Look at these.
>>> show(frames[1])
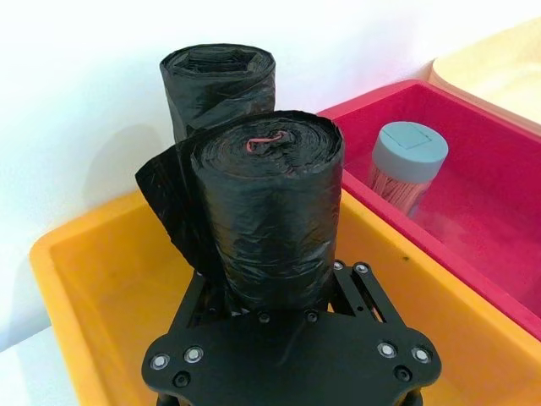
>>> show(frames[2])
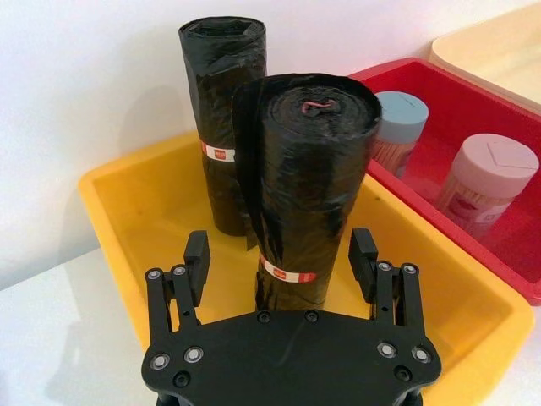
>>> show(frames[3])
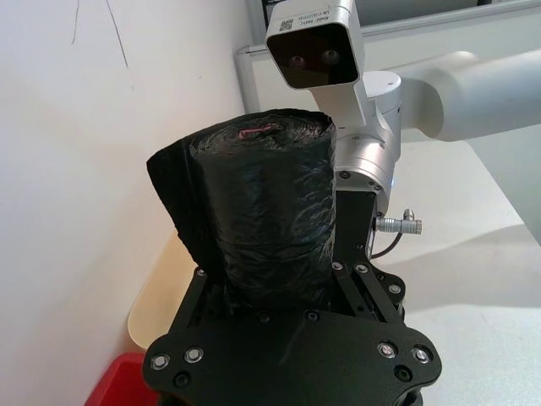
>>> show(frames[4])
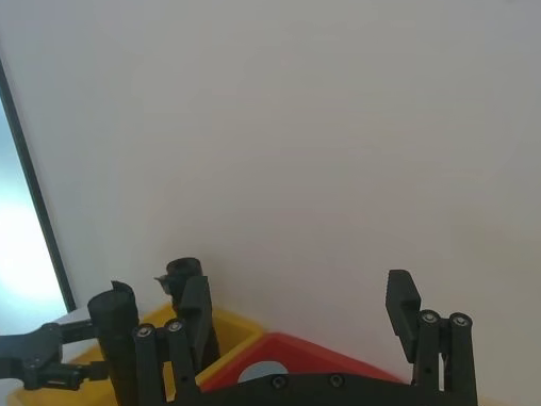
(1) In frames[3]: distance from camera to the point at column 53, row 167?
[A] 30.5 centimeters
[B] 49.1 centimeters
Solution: A
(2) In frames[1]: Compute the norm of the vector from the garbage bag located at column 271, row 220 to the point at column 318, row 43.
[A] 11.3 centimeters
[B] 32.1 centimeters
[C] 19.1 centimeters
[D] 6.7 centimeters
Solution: C
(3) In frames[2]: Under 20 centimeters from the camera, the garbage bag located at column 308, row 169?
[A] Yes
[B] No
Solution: A
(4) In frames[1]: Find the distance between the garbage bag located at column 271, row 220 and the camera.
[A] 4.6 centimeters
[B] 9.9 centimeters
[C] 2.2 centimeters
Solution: B
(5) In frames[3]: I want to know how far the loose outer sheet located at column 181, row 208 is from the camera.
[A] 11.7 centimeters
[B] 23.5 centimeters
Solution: A
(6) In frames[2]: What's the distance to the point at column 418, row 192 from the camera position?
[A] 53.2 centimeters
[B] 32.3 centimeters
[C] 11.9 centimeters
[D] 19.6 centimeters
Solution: B
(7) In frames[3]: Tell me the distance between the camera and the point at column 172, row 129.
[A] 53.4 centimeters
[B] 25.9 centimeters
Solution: A
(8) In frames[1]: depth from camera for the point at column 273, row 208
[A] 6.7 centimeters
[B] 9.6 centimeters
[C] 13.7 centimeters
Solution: B
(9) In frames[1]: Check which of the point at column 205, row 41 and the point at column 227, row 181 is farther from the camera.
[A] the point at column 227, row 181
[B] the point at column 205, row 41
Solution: B
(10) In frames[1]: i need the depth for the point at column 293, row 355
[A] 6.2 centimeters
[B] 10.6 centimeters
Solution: B
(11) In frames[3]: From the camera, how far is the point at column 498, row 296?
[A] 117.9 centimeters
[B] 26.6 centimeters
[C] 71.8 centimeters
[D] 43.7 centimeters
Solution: D
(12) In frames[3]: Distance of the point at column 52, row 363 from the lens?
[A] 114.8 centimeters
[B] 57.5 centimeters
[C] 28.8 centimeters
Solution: C
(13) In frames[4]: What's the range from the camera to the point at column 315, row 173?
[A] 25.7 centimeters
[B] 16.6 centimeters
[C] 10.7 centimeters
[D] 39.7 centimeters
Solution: D
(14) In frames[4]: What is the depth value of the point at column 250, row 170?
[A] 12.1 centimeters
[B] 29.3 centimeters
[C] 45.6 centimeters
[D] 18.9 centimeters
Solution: C
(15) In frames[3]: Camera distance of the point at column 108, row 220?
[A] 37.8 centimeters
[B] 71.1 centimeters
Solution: A
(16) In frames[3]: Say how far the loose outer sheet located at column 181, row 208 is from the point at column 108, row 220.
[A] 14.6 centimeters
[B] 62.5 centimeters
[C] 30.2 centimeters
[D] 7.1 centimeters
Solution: C
